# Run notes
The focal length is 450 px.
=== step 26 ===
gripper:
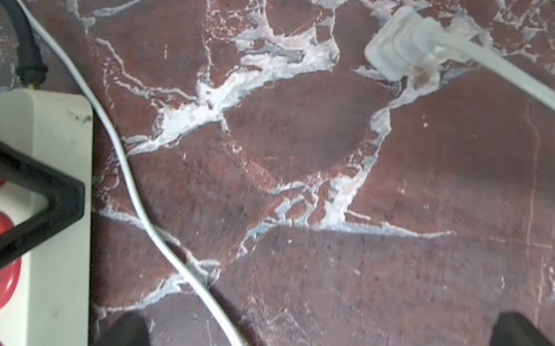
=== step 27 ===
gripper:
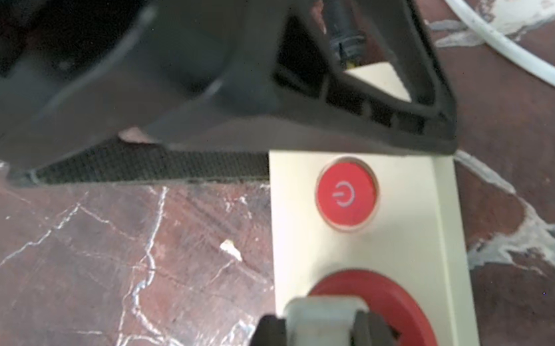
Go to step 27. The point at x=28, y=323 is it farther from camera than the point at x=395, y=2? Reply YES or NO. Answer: YES
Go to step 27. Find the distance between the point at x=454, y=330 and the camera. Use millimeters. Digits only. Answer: 110
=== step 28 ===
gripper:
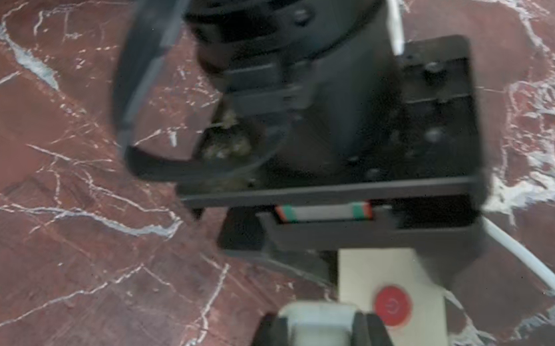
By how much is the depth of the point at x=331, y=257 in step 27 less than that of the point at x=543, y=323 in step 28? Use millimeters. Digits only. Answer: 121
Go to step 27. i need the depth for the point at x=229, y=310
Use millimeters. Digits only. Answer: 169
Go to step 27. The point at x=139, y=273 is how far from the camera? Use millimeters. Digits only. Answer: 183
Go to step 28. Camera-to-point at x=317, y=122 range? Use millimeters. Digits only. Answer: 126
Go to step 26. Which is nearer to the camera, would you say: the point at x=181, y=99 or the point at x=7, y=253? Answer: point at x=7, y=253
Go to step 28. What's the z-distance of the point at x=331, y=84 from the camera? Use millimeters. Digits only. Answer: 120
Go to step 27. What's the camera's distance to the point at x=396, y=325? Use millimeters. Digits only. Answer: 109
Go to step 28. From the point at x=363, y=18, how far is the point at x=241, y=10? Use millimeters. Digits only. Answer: 33
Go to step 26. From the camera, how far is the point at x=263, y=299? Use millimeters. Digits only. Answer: 212
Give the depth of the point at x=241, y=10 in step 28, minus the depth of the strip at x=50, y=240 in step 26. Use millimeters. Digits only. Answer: -97
